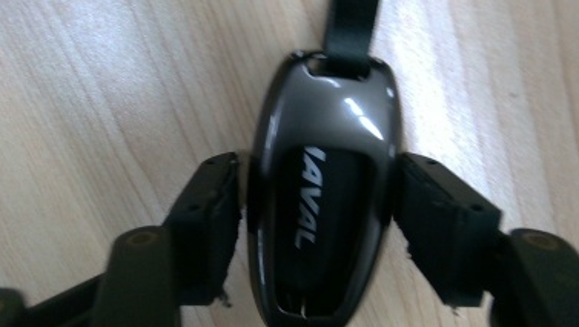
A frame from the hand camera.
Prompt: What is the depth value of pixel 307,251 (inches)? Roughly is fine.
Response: 4in

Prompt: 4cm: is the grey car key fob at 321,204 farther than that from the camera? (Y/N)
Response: Y

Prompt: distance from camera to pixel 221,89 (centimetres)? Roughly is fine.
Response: 10cm

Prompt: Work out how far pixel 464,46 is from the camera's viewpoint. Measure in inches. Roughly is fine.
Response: 4in

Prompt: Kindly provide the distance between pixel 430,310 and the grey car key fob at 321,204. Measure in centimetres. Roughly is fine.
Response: 7cm

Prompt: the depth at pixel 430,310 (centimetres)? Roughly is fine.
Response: 12cm

